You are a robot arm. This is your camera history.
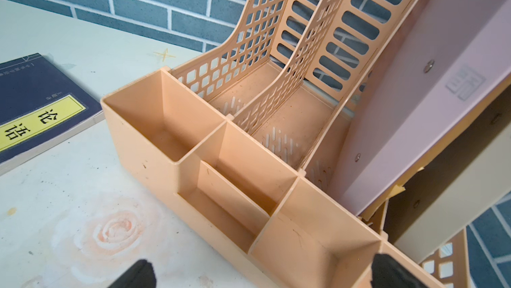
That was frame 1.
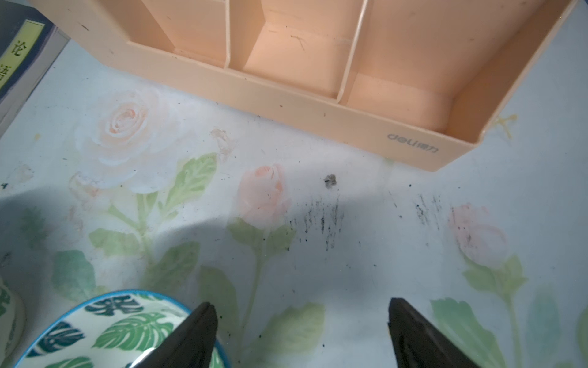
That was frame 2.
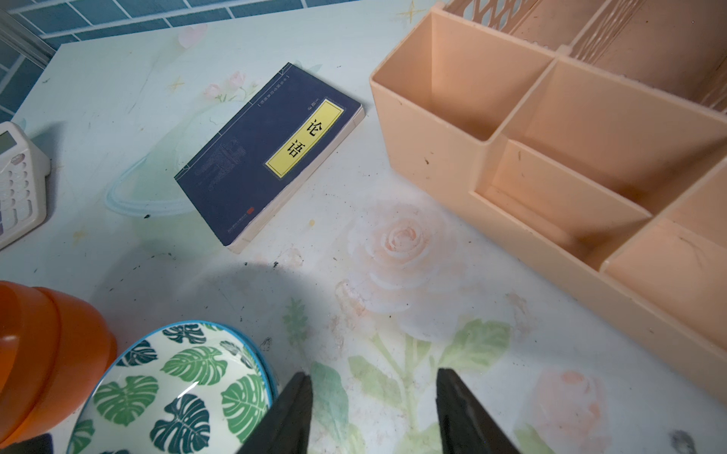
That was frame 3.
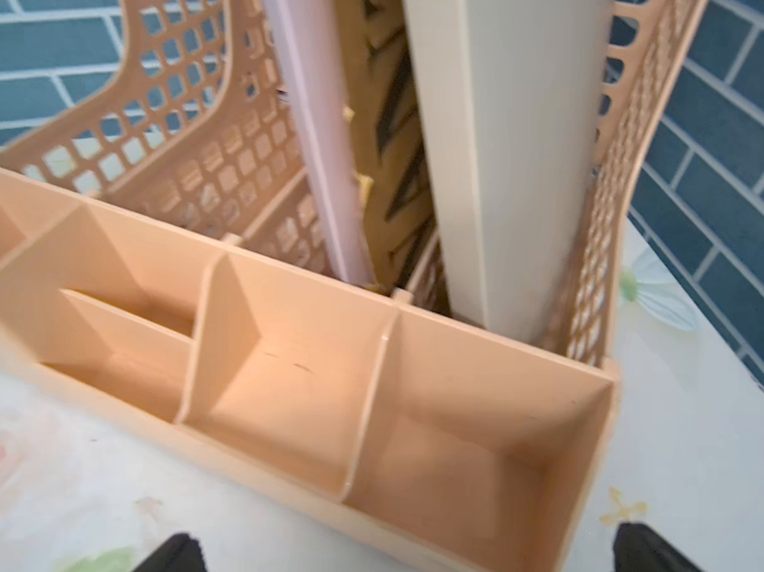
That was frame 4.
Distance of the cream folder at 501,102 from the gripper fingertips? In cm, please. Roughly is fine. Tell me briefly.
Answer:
I'd put it at 12 centimetres.
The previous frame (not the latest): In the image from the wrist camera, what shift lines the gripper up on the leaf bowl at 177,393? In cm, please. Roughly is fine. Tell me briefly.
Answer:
14 centimetres left and 9 centimetres down, then it's aligned.
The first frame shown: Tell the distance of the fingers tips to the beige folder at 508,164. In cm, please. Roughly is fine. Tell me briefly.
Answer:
It measures 15 centimetres.
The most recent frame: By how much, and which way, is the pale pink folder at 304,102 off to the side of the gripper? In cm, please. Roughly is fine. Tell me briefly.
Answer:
Maybe 3 centimetres left.
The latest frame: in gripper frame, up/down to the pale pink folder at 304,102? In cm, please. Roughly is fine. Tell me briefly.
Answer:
That's 8 centimetres up, gripper frame.
